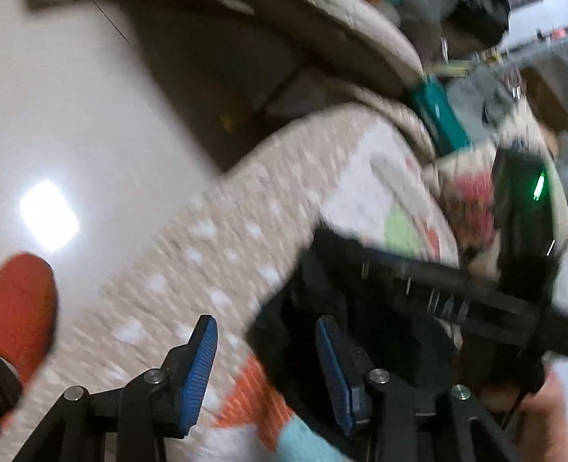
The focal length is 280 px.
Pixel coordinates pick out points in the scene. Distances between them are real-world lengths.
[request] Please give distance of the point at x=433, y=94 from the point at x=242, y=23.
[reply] 34.6in
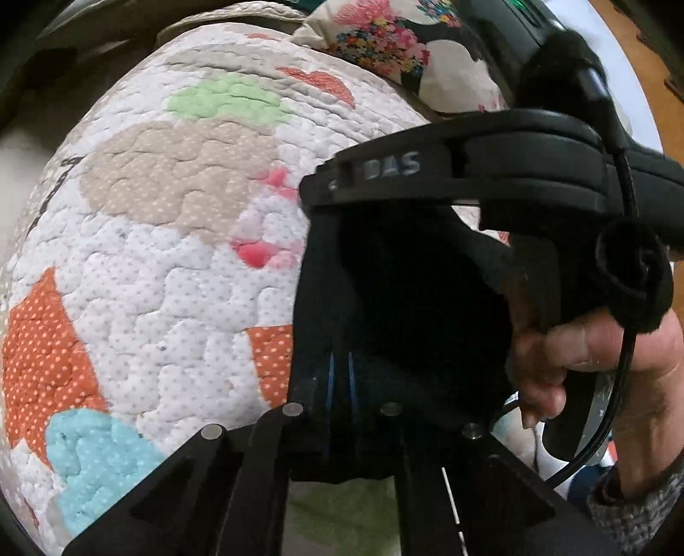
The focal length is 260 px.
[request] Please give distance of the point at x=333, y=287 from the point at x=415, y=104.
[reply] 13.2in
